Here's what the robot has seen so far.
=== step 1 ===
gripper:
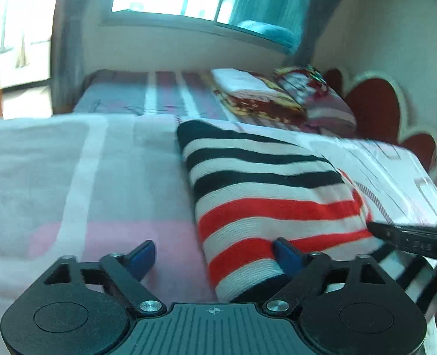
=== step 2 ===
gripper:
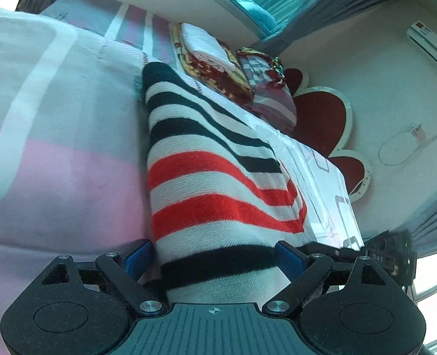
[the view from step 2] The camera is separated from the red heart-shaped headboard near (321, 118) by 163.9 centimeters.
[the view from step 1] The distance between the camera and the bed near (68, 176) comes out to 18.7 centimeters.
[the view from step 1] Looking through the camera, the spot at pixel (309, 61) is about 170.9 centimeters away.
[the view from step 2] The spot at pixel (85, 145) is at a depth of 14.3 centimeters.
